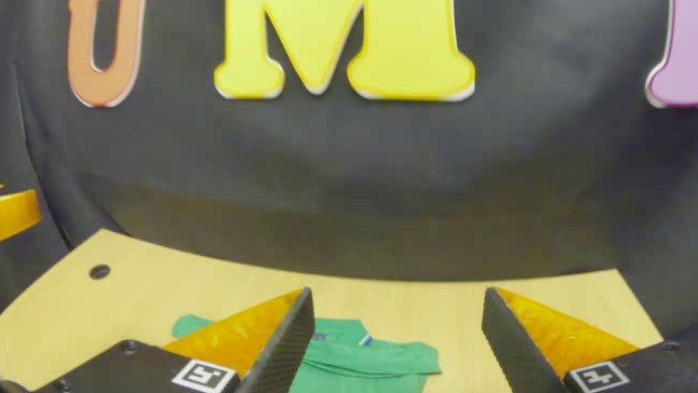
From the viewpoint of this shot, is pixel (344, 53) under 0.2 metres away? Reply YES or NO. NO.
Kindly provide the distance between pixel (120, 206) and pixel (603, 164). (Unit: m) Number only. 0.852
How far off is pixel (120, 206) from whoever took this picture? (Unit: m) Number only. 0.620
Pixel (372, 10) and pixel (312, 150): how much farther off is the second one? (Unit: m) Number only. 0.104
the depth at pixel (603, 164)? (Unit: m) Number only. 0.352
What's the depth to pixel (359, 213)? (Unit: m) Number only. 0.472
